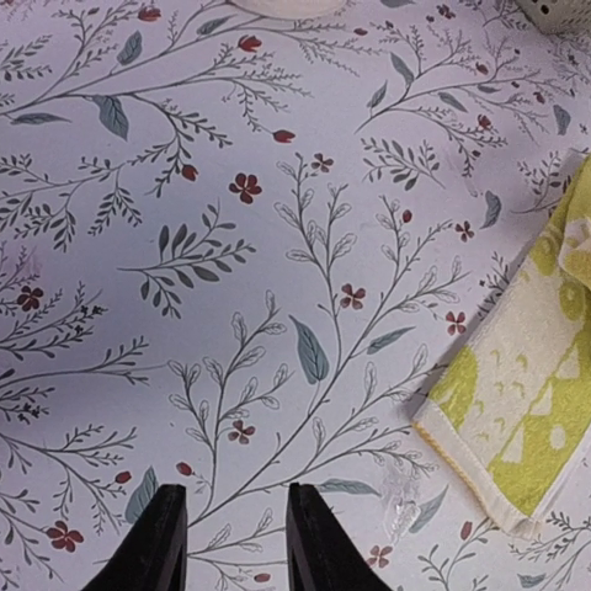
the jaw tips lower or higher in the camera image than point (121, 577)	higher
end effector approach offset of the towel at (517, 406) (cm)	9
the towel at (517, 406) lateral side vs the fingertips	right
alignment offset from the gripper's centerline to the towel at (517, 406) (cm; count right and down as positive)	(16, 6)
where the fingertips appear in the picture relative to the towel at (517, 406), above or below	below
